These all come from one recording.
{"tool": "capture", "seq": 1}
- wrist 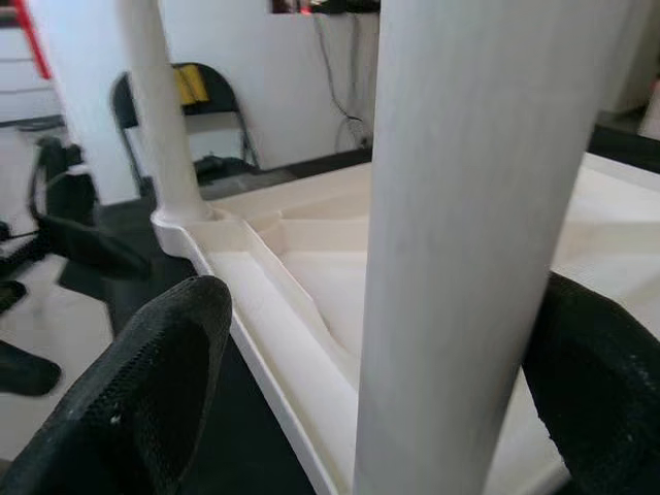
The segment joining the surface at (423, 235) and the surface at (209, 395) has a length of 5.1 centimeters.
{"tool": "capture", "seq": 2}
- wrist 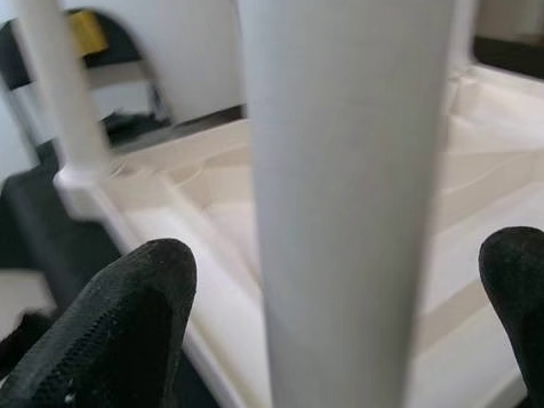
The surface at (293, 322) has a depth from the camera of 9.4 centimeters.
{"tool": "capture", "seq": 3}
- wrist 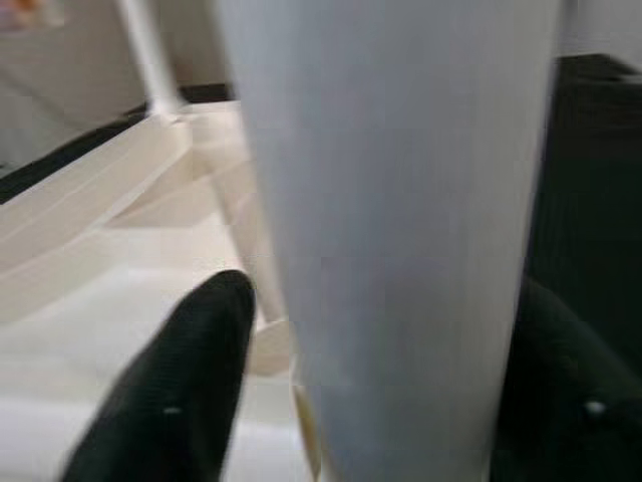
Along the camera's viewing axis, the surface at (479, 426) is 6.5 centimeters out.
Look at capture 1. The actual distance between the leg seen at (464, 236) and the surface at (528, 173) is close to 1.2 centimeters.
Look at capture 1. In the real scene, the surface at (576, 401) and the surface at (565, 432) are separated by 0.7 centimeters, point to point.
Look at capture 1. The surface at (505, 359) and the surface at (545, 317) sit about 1.0 centimeters from each other.
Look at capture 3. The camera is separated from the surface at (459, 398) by 6.1 centimeters.
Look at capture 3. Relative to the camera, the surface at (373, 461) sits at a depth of 6.8 centimeters.
